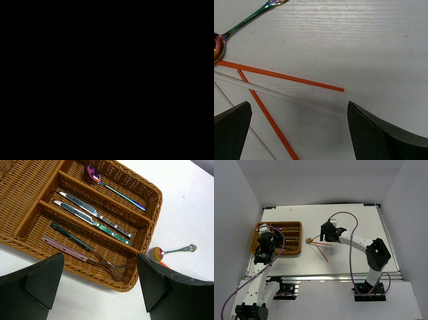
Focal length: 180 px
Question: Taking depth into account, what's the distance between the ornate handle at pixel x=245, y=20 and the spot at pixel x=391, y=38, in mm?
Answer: 175

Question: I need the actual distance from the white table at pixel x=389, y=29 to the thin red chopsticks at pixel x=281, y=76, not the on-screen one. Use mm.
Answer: 140

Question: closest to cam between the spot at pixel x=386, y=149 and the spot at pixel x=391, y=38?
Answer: spot at pixel x=386, y=149

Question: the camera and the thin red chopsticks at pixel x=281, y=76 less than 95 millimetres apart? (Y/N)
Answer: N.

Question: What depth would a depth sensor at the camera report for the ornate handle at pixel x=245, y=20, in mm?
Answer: 215

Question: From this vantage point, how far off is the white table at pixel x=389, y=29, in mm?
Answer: 211

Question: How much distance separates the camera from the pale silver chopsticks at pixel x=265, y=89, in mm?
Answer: 234

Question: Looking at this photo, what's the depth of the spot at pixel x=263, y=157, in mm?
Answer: 255

